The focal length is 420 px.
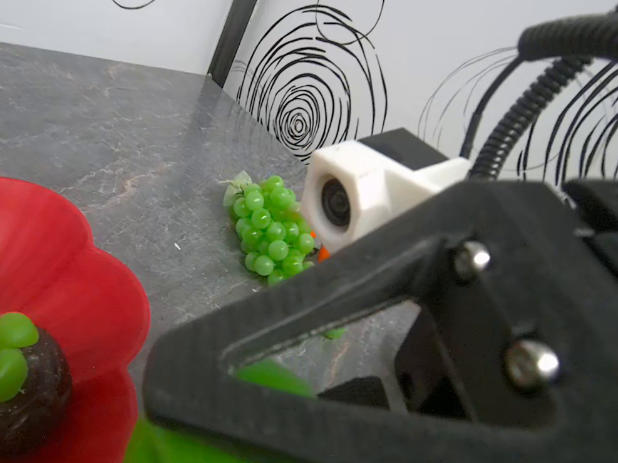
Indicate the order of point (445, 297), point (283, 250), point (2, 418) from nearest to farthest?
point (445, 297), point (2, 418), point (283, 250)

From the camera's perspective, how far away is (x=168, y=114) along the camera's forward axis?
0.579m

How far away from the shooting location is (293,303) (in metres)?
0.082

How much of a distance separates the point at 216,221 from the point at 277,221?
7.4cm

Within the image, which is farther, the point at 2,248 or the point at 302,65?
the point at 302,65

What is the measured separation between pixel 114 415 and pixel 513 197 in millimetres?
185

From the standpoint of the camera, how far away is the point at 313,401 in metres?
0.069

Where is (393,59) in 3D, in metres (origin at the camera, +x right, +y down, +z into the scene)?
(0.115, -0.235, 0.669)

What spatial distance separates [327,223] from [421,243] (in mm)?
85

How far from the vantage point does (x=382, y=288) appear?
0.090 m

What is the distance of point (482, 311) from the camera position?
0.272 feet

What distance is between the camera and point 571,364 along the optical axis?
69 millimetres

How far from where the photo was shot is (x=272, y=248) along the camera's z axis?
1.280 ft

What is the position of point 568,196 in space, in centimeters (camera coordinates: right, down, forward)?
(5.2, -0.6, 10.0)

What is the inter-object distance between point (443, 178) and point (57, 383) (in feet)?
0.604

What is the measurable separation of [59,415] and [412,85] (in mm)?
612

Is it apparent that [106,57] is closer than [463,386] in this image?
No

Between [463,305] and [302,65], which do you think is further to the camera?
[302,65]

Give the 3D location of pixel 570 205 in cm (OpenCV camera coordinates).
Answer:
(5.1, -0.4, 9.8)

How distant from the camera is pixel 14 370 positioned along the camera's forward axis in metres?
0.155

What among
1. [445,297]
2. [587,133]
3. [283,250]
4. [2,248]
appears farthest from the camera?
[587,133]

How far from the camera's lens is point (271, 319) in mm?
80

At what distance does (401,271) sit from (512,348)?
24 mm
